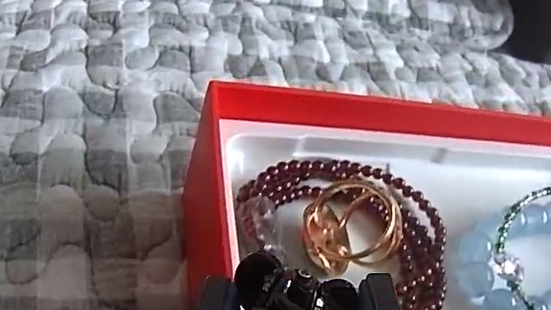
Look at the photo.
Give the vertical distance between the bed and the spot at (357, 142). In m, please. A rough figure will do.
0.04 m
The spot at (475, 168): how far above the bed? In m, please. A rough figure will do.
0.04 m
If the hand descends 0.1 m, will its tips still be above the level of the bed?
no
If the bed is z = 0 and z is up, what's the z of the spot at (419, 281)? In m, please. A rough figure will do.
0.04 m
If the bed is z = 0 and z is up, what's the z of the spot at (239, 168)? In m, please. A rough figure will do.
0.04 m
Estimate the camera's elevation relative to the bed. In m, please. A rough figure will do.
0.18 m
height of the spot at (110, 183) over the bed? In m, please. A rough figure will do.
0.00 m
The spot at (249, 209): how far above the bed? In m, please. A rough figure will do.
0.04 m
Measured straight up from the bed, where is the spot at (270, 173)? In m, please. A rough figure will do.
0.04 m
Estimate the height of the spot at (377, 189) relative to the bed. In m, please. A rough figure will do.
0.04 m
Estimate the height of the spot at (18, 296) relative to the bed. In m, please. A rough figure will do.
0.00 m
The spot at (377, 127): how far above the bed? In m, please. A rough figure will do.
0.05 m
